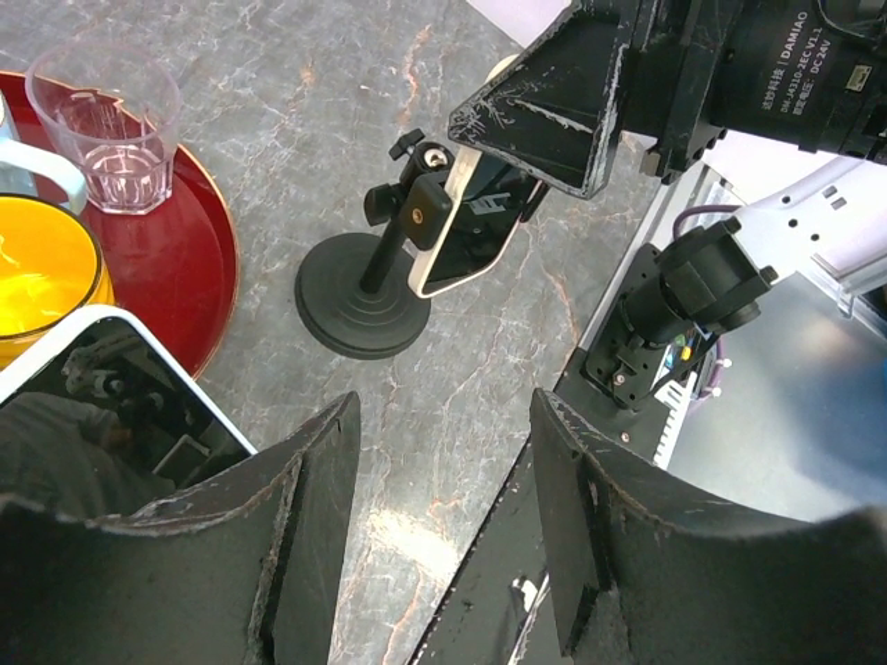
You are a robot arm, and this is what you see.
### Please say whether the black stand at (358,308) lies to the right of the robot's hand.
no

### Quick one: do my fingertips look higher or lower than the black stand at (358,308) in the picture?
lower

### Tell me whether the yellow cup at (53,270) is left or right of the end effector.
left

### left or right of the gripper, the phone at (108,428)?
left

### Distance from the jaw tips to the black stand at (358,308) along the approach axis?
8.3 in

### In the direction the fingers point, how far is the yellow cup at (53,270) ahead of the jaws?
6.8 in

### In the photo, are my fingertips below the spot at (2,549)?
no

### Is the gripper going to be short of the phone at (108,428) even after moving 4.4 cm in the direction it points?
no

